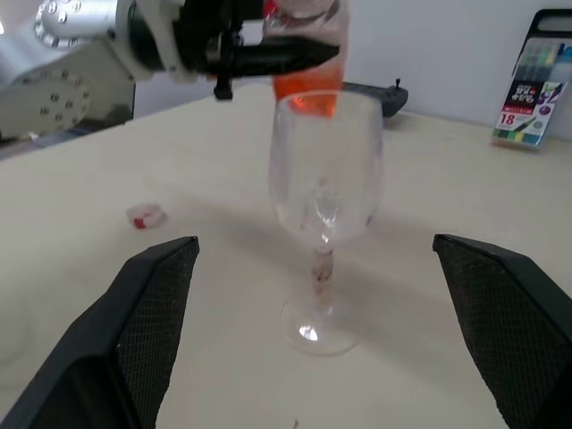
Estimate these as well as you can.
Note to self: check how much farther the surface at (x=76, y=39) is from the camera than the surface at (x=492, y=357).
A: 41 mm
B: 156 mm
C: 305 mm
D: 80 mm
B: 156 mm
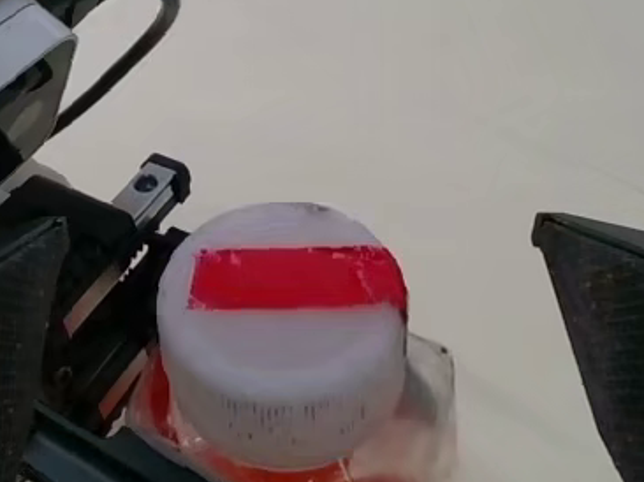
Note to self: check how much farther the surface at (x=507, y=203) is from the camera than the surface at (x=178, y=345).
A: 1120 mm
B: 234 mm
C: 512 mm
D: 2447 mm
B: 234 mm
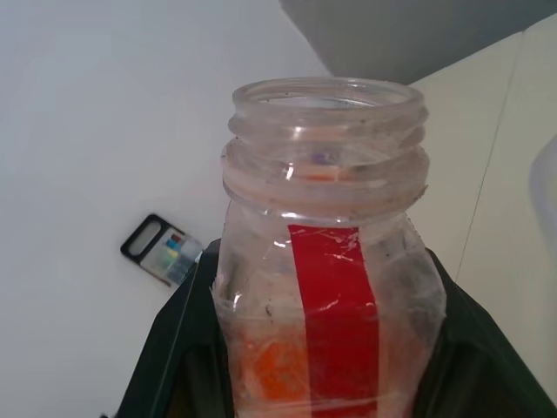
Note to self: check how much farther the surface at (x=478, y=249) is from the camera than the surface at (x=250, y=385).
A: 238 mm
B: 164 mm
A: 238 mm
